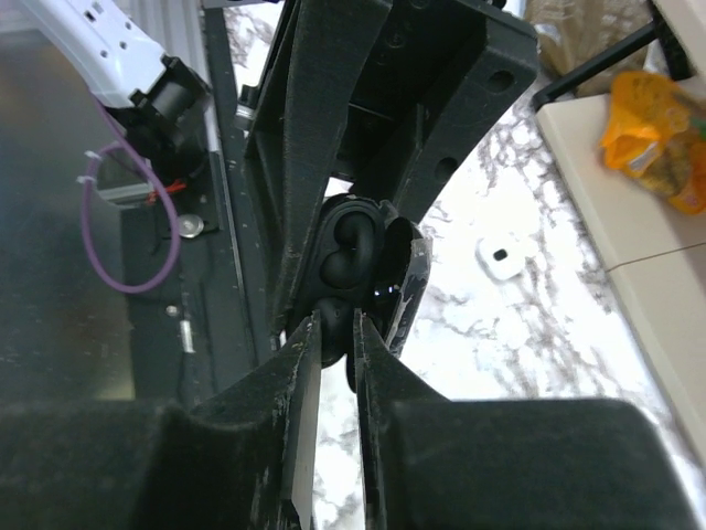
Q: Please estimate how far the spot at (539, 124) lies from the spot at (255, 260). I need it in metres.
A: Around 0.413 m.
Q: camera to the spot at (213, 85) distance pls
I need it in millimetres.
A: That's 579 mm.
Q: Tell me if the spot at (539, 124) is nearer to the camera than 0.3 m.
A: no
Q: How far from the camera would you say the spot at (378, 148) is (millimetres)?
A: 177 mm or so.
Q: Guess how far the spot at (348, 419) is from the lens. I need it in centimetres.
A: The camera is 45.2 cm from the spot at (348, 419).
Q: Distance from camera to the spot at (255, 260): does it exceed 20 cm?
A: yes
